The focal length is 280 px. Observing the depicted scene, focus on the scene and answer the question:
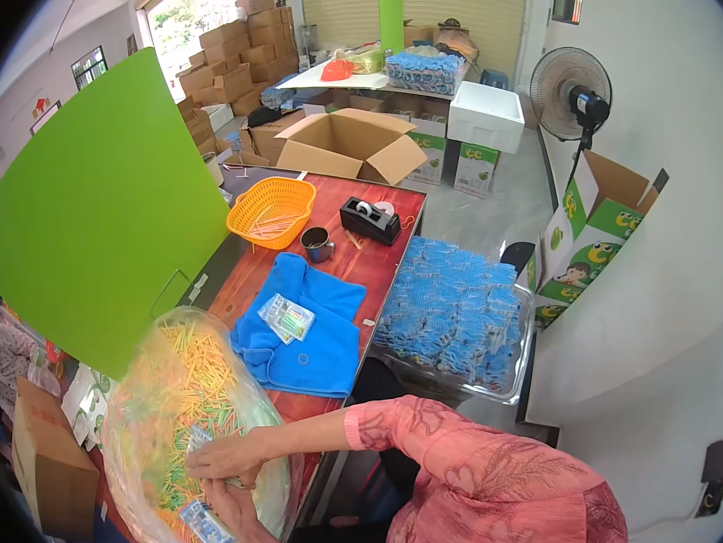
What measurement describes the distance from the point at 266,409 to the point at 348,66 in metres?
1.753

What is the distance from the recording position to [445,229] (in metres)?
1.471

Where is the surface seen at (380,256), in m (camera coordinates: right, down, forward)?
(0.045, -0.037, 0.680)

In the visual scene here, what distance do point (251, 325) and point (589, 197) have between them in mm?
876

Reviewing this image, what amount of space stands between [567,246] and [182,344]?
1.054 metres

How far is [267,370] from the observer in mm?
531

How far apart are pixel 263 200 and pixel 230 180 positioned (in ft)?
0.913

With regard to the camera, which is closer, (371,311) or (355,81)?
(371,311)

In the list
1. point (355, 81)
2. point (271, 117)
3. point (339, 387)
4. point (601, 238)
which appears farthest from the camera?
point (271, 117)

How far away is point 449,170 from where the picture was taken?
61.62 inches

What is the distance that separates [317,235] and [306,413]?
395 millimetres

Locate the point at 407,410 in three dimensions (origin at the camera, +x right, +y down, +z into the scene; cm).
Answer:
(5.6, 17.6, 32.2)

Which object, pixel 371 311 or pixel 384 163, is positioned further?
pixel 384 163

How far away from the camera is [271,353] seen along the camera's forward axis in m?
0.538

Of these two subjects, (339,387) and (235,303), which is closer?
(339,387)

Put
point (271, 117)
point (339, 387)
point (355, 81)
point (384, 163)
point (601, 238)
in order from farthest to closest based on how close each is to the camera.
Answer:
1. point (271, 117)
2. point (355, 81)
3. point (384, 163)
4. point (601, 238)
5. point (339, 387)

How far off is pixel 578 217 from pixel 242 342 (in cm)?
91.1

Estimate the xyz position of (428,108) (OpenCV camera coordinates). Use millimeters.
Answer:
(423, -1065, 1572)

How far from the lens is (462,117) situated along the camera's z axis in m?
1.288

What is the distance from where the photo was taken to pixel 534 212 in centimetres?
144.4

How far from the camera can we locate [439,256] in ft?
2.497

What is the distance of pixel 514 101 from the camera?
1311mm

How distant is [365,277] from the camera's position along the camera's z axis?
25.47 inches
